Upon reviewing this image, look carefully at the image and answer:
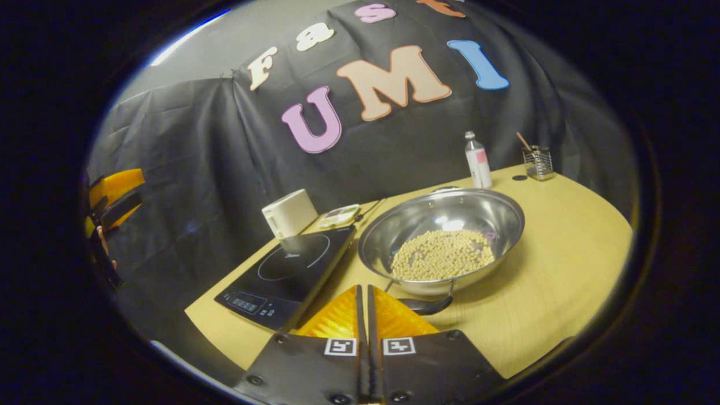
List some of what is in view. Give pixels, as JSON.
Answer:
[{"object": "table", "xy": [555, 256]}]

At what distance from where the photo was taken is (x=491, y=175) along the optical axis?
1.783 ft

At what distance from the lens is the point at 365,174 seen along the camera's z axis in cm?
75.4

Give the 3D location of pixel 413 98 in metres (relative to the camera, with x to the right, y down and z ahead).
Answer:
(0.195, -0.433, 0.558)

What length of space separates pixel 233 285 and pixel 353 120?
28.47 inches

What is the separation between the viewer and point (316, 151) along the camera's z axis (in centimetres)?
77.7

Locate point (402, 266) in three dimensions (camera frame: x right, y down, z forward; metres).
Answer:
(0.074, 0.123, 0.295)

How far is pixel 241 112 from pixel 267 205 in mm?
660

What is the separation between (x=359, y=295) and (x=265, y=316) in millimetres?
184

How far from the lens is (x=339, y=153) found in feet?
2.45

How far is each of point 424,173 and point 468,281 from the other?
1.896 ft

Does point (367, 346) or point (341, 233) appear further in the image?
point (341, 233)

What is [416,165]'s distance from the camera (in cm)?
67.3

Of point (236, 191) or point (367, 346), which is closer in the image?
point (367, 346)

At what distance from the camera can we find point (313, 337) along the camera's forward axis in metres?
0.06

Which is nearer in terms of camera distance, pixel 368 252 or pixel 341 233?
pixel 368 252

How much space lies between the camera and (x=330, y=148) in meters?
0.75

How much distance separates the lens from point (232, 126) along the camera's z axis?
78.8cm
